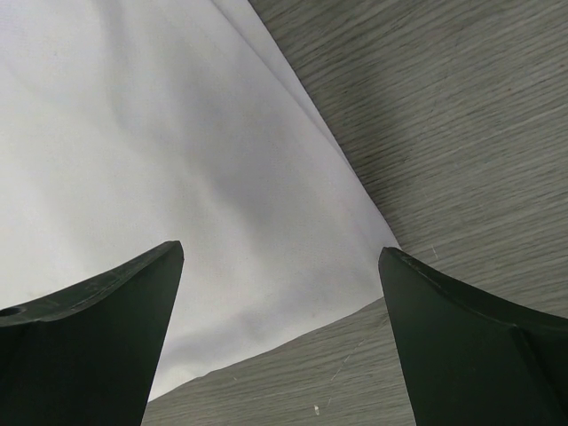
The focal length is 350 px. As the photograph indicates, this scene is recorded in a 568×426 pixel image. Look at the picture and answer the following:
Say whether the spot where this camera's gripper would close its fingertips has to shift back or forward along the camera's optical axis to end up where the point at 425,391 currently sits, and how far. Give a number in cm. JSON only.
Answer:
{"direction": "back", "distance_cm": 4.8}

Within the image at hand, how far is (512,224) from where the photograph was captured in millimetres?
156

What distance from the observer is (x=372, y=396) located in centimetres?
20.3

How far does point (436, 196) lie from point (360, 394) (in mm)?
127

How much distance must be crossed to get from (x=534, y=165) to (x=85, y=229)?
0.733 feet

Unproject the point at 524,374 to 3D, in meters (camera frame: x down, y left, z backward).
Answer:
(0.028, -0.042, -0.060)

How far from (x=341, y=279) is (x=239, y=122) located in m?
0.09

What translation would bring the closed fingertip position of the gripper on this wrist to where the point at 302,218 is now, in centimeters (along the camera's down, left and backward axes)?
(-1.5, -1.1, -2.1)

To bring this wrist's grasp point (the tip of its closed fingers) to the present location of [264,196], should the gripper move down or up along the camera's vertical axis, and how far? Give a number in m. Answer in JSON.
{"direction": "up", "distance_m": 0.026}

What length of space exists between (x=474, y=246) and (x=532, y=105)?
0.07 m

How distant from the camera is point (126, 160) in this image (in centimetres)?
17.3

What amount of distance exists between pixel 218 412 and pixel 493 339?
0.21 meters

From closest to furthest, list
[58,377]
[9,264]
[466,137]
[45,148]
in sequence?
1. [58,377]
2. [466,137]
3. [45,148]
4. [9,264]

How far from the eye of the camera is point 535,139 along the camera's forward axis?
142 millimetres

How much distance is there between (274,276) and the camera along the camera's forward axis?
185mm

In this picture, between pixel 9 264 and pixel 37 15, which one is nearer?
pixel 37 15

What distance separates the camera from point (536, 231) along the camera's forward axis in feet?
0.51

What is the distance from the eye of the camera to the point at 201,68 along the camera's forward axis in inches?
5.97

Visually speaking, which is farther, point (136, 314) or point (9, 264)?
point (9, 264)

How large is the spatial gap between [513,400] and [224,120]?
141 millimetres

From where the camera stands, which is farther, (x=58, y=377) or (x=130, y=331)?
(x=130, y=331)

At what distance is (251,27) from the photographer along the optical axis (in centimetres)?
14.3

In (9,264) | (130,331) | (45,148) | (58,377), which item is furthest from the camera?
(9,264)

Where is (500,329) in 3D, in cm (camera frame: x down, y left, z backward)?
(2.3, -4.2, -6.6)

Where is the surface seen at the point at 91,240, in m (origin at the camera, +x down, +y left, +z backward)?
(0.016, 0.109, -0.194)

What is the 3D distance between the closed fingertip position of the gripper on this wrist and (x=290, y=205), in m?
0.03

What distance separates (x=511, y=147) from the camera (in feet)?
0.47
